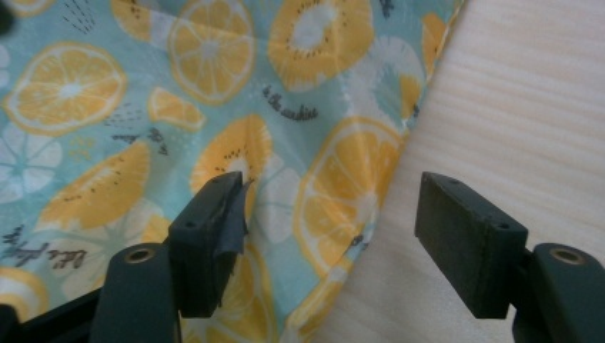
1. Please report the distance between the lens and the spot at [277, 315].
approx. 9.6 centimetres
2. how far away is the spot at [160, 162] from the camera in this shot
approx. 15.3 centimetres
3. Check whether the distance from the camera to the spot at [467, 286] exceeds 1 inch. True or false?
true
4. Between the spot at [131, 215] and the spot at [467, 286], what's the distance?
approx. 12.2 centimetres
